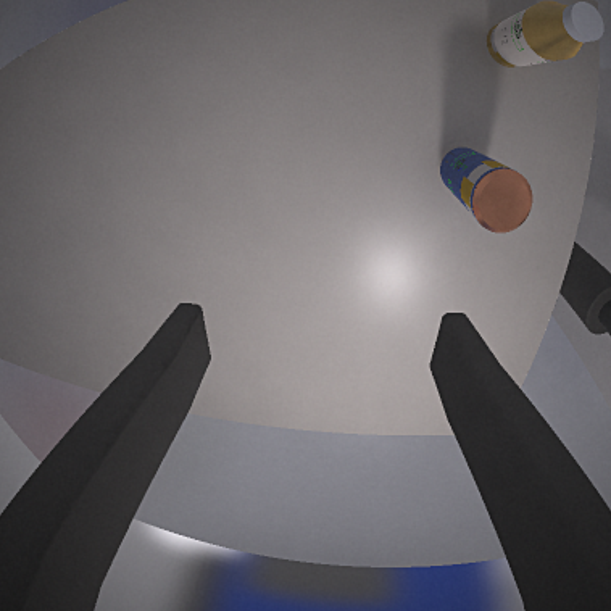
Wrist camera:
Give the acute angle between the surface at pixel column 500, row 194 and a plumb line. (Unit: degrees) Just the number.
90
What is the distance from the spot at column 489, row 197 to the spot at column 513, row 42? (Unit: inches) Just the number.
6
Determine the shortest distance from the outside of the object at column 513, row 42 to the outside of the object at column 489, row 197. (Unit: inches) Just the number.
4
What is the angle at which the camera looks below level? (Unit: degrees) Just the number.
55
